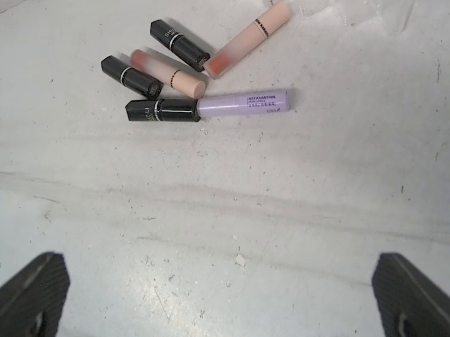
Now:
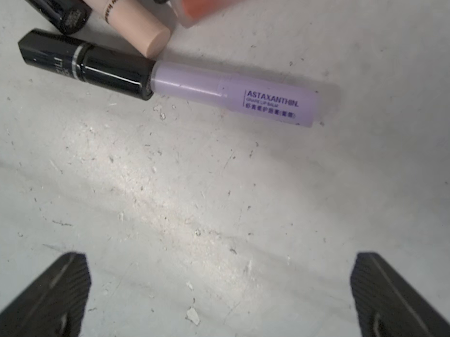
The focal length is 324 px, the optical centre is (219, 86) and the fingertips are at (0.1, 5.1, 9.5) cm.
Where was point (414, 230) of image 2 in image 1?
[364, 158]
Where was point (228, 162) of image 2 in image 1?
[247, 148]
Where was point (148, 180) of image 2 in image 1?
[201, 173]
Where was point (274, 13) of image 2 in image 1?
[259, 62]
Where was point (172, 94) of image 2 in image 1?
[210, 115]
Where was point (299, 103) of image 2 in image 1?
[276, 96]
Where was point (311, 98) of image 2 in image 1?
[283, 94]
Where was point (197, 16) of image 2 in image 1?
[218, 72]
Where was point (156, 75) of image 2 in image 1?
[199, 105]
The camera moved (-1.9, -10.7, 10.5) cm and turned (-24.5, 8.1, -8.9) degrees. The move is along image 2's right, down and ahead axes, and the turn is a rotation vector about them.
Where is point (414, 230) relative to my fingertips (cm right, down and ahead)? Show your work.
Same point in image 1: (364, 158)
Lens distortion: small
Corrected for the turn = (364, 158) rotated by (24.5, -8.1, 8.9) degrees = (309, 35)
Shift in y = 35 - 230 = -195 px
Pixels from centre = 35 - 86 = -51 px
Depth = (focal length * move down - pixels from centre * move ahead) / shift = (324 * (-10.7) - (-51) * 10.5) / (-195) = (-3466.8 - (-535.5)) / (-195) = -2931.3 / (-195) = 15.0 cm
Right of the camera: about 9.1 cm
Down from the camera: about 6.2 cm
Offset = (right, down, depth) - fingertips = (9.1, 6.2, 15.0) - (0.1, 5.1, 9.5) = (9.0, 1.1, 5.5) cm
Would closing now pinch that exact spot? no
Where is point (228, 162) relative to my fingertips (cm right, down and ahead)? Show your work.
Same point in image 1: (247, 148)
Lens distortion: small
Corrected for the turn = (247, 148) rotated by (24.5, -8.1, 8.9) degrees = (202, 8)
Shift in y = 8 - 162 = -154 px
Pixels from centre = 8 - 86 = -78 px
Depth = (focal length * move down - pixels from centre * move ahead) / shift = (324 * (-10.7) - (-78) * 10.5) / (-154) = (-3466.8 - (-819)) / (-154) = -2647.8 / (-154) = 17.2 cm
Right of the camera: about 0.5 cm
Down from the camera: about 3.8 cm
Offset = (right, down, depth) - fingertips = (0.5, 3.8, 17.2) - (0.1, 5.1, 9.5) = (0.4, -1.3, 7.7) cm
Would closing now pinch that exact spot? no
